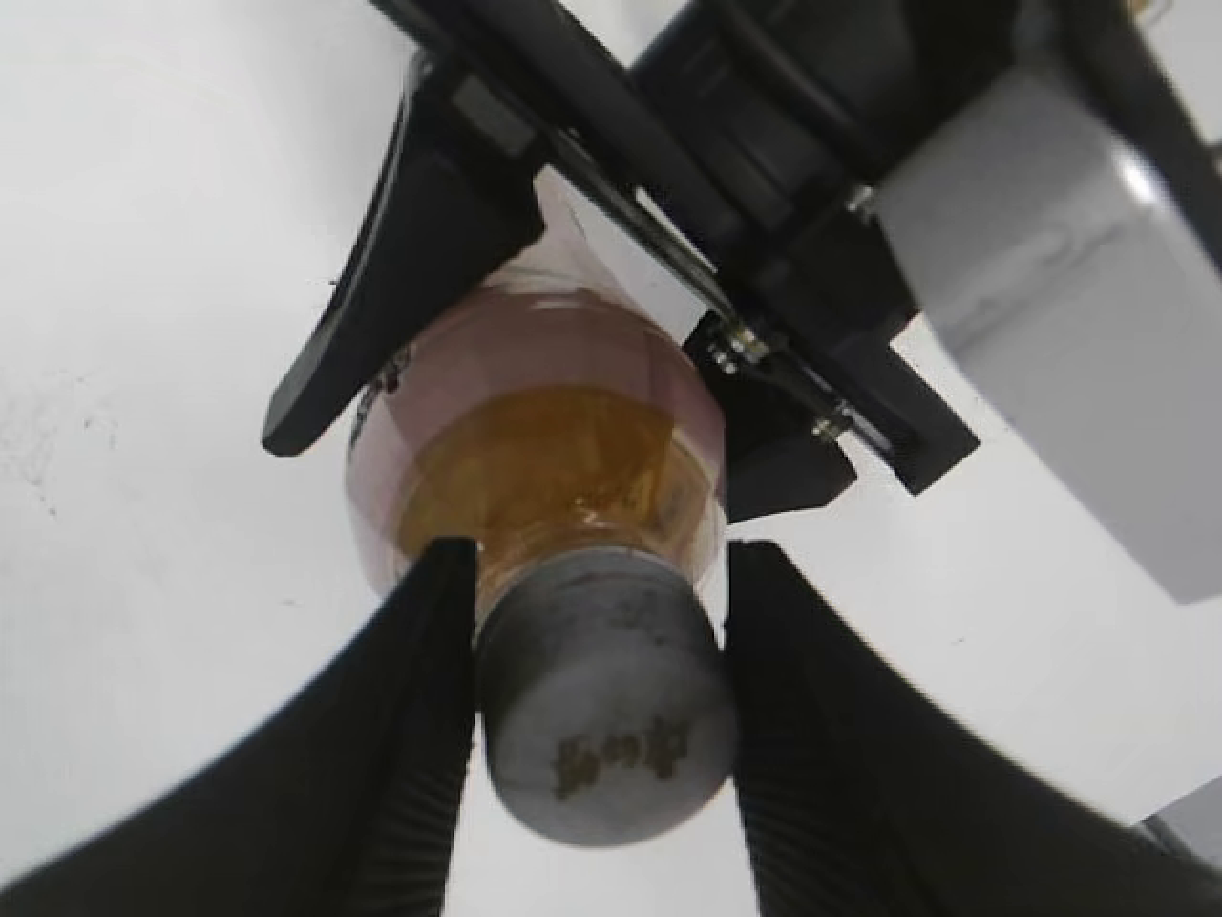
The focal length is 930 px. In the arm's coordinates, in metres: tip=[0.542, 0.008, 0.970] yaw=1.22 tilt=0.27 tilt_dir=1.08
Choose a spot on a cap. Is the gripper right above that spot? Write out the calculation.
Cap: at (610, 723)
Where the gripper would land: (607, 619)
Error right in the picture ≈ -0.008 m
Error up in the picture ≈ 0.009 m, ignoring height (the point only appears below the landing spot because of the viewpoint)
Picture right, in the arm's axes = (cos(yaw), sin(yaw)) = (cos(1.22), sin(1.22)) = (0.344, 0.939)
Picture up, in the arm's axes = (-sin(yaw), cos(yaw)) = (-0.939, 0.344)
Move = error right × picture right + error up × picture up = -0.008 × (0.344, 0.939) + 0.009 × (-0.939, 0.344) = (-0.011, -0.004) m
Goal = tip + move = (0.542, 0.008) + (-0.011, -0.004) = (0.531, 0.004) m
Length of the move = √((-0.011)² + (-0.004)²) = 0.012 m
Lined up (within 0.02 m)? 0.012 < 0.02, so yes
